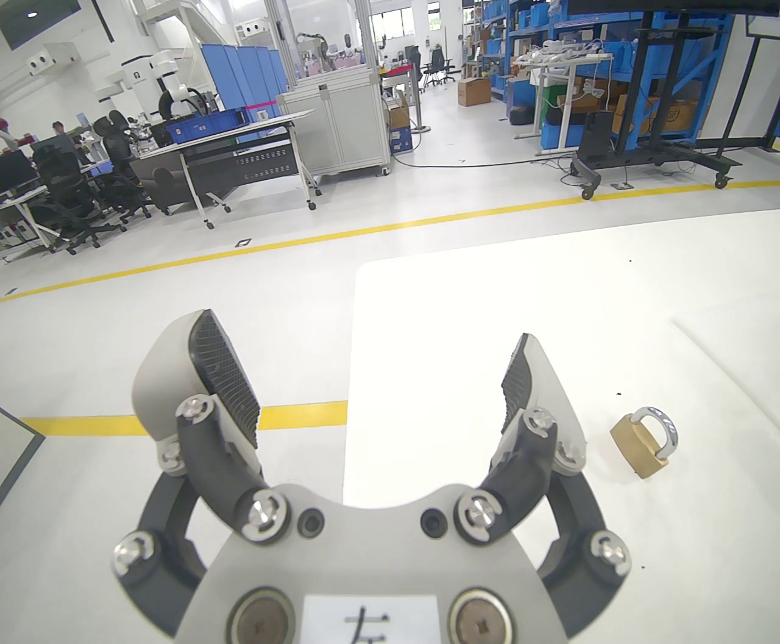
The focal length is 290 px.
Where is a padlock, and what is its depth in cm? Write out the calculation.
Location: (643, 446)
Edges: (630, 413), (665, 465)
Span in pixels = √((665 - 630)² + (465 - 413)²) = 63 px
Physical span ≈ 4.6 cm
Distance = focal length × physical span / span in pixels = 290 × 4.6 / 63 = 21.2 cm
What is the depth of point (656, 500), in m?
0.217
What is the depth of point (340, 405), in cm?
116.5
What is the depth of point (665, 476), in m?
0.227
